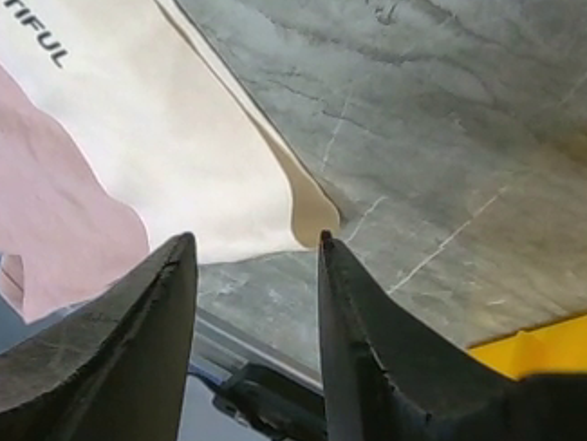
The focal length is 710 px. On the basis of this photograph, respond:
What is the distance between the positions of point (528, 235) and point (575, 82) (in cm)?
5.5

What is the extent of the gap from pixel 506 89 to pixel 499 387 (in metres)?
0.09

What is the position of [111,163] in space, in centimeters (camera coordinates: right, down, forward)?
(-5.9, -1.9, 22.8)

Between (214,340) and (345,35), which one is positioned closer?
(345,35)

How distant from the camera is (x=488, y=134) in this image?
0.16 meters

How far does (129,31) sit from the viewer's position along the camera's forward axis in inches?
7.04

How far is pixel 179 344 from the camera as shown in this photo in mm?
137

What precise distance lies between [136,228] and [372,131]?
117 millimetres

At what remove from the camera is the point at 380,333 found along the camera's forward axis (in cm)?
9.4

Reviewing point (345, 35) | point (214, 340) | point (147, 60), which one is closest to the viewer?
point (345, 35)

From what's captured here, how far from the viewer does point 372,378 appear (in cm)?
8.0

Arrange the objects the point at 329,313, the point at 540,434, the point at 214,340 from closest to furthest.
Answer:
the point at 540,434 < the point at 329,313 < the point at 214,340

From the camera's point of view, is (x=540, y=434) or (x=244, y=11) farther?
(x=244, y=11)

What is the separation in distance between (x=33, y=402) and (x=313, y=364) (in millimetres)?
256

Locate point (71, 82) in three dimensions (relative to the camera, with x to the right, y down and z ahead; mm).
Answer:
(-65, -40, 203)

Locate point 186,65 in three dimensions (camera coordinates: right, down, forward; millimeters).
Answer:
(-28, -40, 183)

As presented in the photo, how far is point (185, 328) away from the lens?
0.475 feet

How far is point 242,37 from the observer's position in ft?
0.55

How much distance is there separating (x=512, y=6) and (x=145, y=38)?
0.302ft

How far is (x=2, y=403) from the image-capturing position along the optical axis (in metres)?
0.07

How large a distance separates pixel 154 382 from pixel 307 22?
0.09 meters

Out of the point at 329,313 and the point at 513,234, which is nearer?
the point at 329,313

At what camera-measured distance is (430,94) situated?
0.526ft
